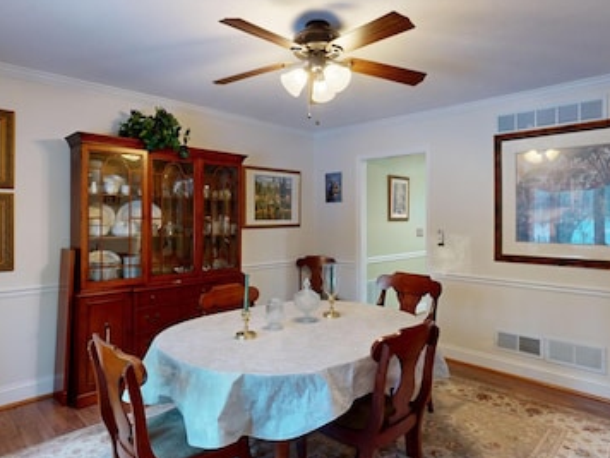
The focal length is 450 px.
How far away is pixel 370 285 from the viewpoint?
516cm

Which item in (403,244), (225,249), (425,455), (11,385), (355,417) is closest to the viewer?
(355,417)

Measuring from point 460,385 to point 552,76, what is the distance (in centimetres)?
242

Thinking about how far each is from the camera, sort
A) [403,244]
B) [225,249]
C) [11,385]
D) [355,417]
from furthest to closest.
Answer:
1. [403,244]
2. [225,249]
3. [11,385]
4. [355,417]

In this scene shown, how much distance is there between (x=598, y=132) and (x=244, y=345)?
118 inches

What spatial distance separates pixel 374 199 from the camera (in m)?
5.20

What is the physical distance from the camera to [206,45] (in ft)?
8.55

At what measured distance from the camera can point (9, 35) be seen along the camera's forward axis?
2.47 meters

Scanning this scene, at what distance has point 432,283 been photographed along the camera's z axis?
307 centimetres

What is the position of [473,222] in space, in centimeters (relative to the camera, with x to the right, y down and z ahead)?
(150, -7, 398)

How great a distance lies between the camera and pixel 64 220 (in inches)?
131

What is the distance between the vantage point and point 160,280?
3.56 meters

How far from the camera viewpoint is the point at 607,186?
3.26 meters

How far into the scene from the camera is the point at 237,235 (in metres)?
4.14

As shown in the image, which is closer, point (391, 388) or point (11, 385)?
point (391, 388)

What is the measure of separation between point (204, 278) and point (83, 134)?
1.48 metres

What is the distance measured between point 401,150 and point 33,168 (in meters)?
3.21

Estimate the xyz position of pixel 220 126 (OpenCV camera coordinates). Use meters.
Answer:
(-0.83, -1.01, 4.31)

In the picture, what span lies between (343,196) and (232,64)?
239cm

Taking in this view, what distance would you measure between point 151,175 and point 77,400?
5.52 feet

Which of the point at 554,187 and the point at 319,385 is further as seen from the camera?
the point at 554,187

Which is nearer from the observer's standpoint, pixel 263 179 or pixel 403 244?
pixel 263 179

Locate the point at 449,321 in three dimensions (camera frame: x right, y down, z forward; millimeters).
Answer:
(1334, 848, 4164)
